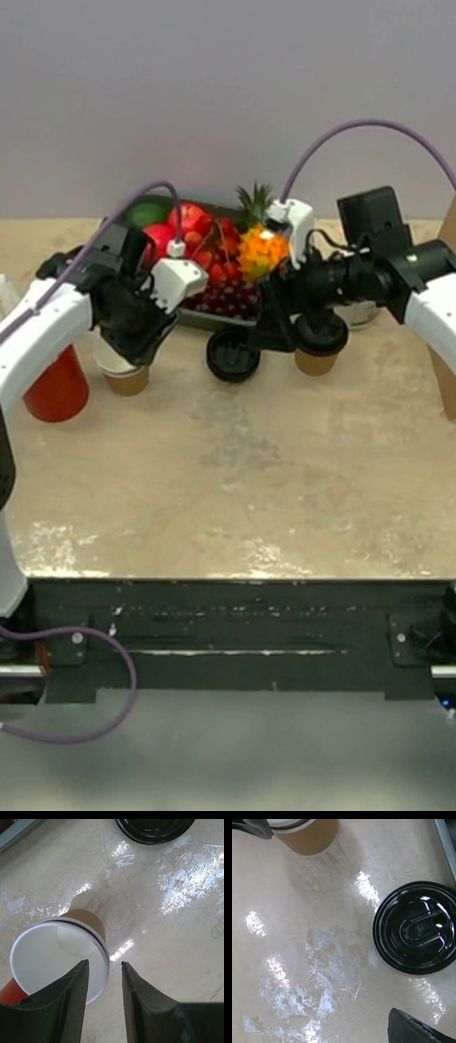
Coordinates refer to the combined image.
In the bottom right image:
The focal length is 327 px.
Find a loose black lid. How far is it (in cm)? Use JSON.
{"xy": [420, 927], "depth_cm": 32.7}
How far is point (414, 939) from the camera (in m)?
0.330
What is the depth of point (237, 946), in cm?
41.4
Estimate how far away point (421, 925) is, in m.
0.327
